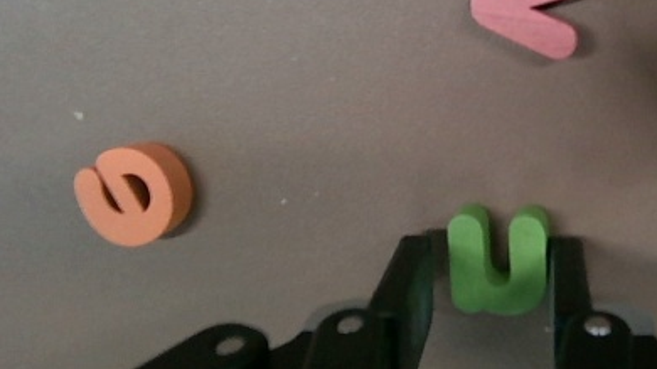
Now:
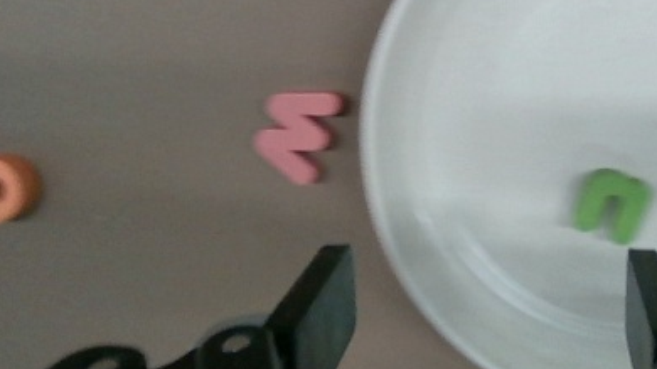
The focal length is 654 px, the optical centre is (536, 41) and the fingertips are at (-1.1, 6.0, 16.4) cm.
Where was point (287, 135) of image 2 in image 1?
out of view
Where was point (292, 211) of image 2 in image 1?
[553, 113]
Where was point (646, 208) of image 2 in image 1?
out of view
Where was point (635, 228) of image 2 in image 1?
out of view
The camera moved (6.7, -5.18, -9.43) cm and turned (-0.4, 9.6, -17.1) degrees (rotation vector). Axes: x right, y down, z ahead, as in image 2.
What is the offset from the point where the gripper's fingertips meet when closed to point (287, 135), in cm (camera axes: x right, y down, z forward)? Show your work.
Same point in image 1: out of view, so can't triangulate
Depth ≈ 23.6 cm
Right of the camera = (x − centre x) × depth ÷ focal length = (287 − 536) × 23.6 ÷ 654 = -9.0 cm
Down from the camera = (y − centre y) × depth ÷ focal length = (135 − 41) × 23.6 ÷ 654 = 3.4 cm
From the fingertips = (right, down, depth) − fingertips = (-9.0, 3.4, 23.6) − (-1.1, 6.0, 16.4) = (-7.9, -2.6, 7.2) cm
Between the fingers? no
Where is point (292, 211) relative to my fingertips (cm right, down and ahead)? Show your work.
Same point in image 1: (553, 113)
Lens distortion: small
With the camera's turn undone = (553, 113) rotated by (0.4, -9.6, 17.1) degrees = (423, 95)
Shift in x = 423 − 292 = 131 px
Pixels from centre = 423 − 536 = -113 px
Depth = (focal length × move right − pixels from centre × move ahead) ÷ shift = (654 × 6.7 − (-113) × (-9.43)) ÷ 131 = (4381.8 − 1065.59) ÷ 131 = 3316.21 ÷ 131 = 25.3 cm
Right of the camera = (x − centre x) × depth ÷ focal length = (292 − 536) × 25.3 ÷ 654 = -9.4 cm
Down from the camera = (y − centre y) × depth ÷ focal length = (211 − 41) × 25.3 ÷ 654 = 6.6 cm
From the fingertips = (right, down, depth) − fingertips = (-9.4, 6.6, 25.3) − (-1.1, 6.0, 16.4) = (-8.3, 0.6, 8.9) cm
Between the fingers? no
